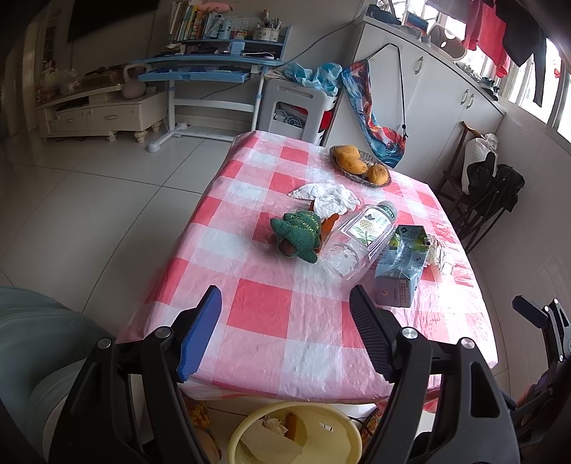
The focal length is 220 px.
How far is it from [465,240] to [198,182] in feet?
5.495

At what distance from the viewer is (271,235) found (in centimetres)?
27.2

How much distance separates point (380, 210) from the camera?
0.266 m

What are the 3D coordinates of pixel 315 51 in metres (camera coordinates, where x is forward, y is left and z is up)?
(1.005, -0.196, 1.112)

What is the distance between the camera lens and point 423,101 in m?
0.936

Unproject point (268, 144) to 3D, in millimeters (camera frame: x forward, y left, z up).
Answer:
(439, 32, 184)

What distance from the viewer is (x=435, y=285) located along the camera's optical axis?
0.272 metres

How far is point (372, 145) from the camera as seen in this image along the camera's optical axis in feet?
3.762

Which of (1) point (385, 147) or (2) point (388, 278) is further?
(1) point (385, 147)

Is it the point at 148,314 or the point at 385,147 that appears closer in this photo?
the point at 148,314

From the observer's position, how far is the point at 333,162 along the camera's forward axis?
43.5cm

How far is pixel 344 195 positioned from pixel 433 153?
4.232ft

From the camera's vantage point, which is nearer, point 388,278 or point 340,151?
point 388,278

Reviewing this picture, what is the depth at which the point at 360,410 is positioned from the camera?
449 millimetres

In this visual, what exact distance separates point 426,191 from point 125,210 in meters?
1.099

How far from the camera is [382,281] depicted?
0.217m

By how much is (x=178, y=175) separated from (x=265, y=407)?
1.046m

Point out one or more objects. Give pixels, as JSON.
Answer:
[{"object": "yellow bin", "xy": [299, 439]}]
